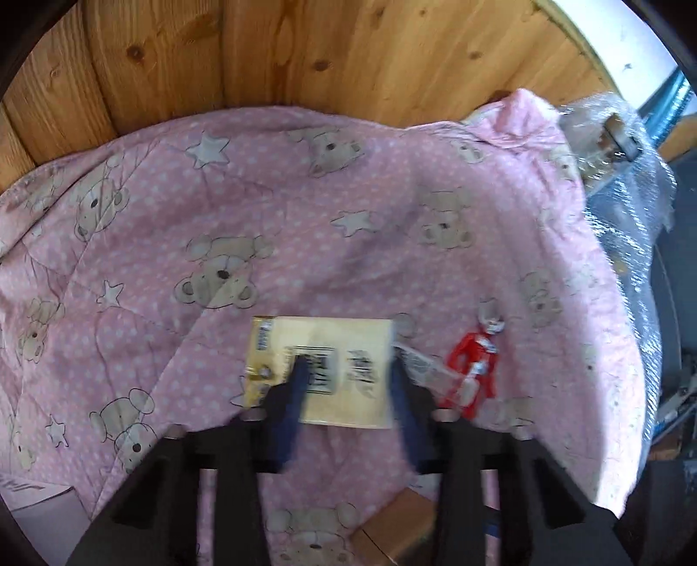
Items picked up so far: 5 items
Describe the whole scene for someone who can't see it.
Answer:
A dark two-fingered gripper reaches over a pink blanket printed with teddy bears, stars and dots. A flat cream packet lies between its fingertips, with a red and silver object to the right and a brown box near the bottom. Wooden boards run along the top, and clear bubble wrap is bunched up on the right.
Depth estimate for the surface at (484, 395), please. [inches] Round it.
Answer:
7 in
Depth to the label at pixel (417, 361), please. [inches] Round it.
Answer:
6 in
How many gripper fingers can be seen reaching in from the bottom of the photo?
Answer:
Two fingers
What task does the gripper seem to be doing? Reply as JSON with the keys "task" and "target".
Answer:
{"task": "reaching to pick up an object", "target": "flat cream-coloured packet"}
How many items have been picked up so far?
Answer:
5 items
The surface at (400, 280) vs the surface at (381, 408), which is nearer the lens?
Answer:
The surface at (381, 408)
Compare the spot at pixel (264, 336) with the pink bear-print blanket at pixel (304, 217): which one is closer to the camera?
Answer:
The spot at pixel (264, 336)
